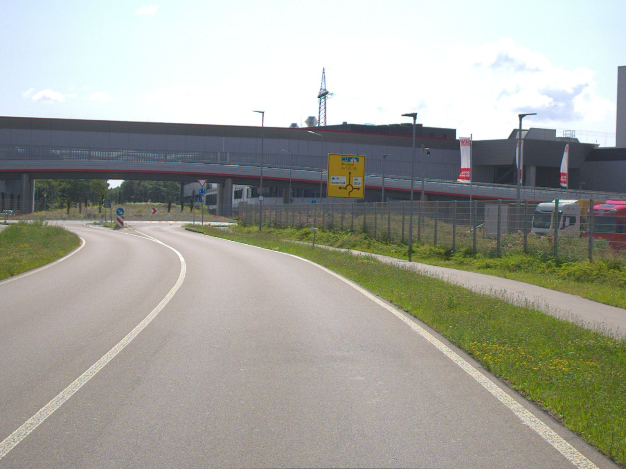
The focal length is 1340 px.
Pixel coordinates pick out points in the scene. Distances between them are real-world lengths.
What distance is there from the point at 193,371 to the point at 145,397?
165cm

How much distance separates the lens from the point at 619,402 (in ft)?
35.3

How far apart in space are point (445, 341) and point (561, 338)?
1.34m

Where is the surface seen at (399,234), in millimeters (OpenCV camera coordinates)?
(3583, -4, 55400)

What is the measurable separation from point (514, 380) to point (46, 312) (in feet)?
31.3

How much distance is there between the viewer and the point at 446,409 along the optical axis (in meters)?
10.4

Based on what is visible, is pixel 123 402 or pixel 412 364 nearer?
pixel 123 402

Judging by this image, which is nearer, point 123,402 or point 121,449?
point 121,449

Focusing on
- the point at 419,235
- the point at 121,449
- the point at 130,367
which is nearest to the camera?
the point at 121,449

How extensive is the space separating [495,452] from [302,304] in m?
13.0

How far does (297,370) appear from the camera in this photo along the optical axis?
12.7 m

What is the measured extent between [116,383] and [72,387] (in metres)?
0.41

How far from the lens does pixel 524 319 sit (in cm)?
1904

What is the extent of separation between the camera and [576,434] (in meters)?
9.45

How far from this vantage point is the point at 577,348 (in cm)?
1503

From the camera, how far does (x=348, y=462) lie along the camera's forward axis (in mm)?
8145

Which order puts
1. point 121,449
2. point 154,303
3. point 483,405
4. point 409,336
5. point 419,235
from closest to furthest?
point 121,449 → point 483,405 → point 409,336 → point 154,303 → point 419,235

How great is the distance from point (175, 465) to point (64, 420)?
1.85 m

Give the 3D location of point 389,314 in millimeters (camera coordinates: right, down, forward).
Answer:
(1110, 1151, 19349)

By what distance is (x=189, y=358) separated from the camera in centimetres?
1375

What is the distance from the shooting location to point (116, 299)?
2301 cm

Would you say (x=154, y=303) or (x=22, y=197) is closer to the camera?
(x=154, y=303)

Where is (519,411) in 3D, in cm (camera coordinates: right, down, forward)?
(159, 135, 1029)
